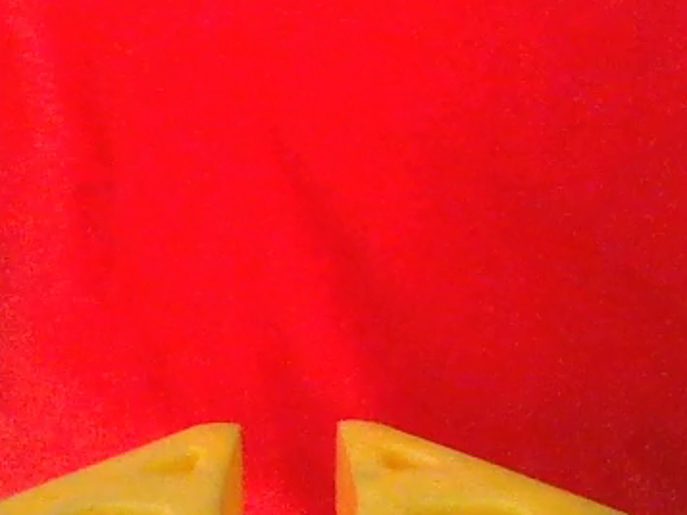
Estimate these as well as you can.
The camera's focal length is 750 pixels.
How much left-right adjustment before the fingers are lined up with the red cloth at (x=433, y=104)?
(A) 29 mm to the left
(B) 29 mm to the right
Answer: B
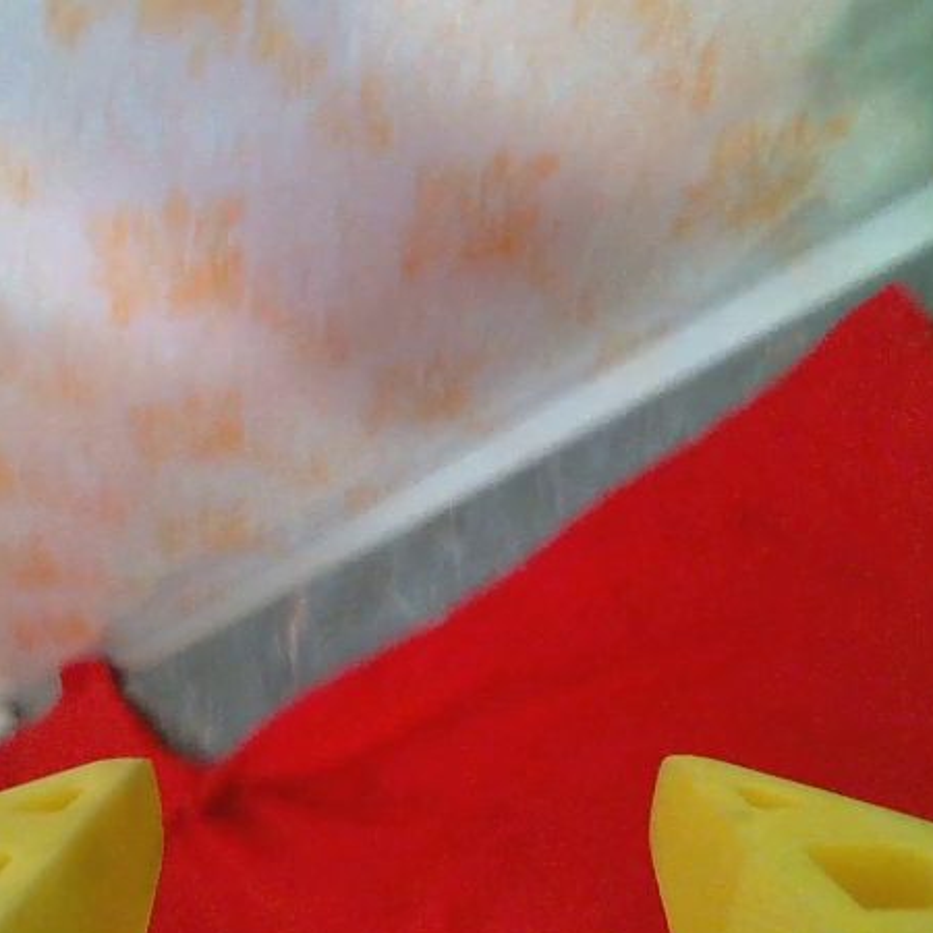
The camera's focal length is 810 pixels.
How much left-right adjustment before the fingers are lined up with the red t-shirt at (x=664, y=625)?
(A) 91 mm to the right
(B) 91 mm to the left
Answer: A
